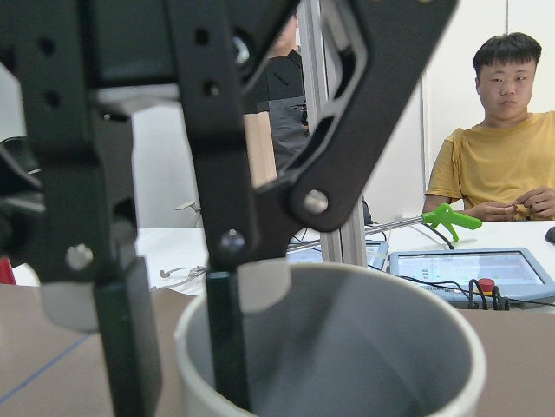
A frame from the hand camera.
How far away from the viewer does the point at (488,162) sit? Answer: 139.5 cm
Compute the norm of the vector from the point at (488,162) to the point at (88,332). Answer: 152.5 cm
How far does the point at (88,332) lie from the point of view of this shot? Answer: 9.6 cm
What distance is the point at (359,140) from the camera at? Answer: 9.0 cm
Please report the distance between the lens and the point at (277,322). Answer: 15.5 cm
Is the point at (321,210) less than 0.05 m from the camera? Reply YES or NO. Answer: NO
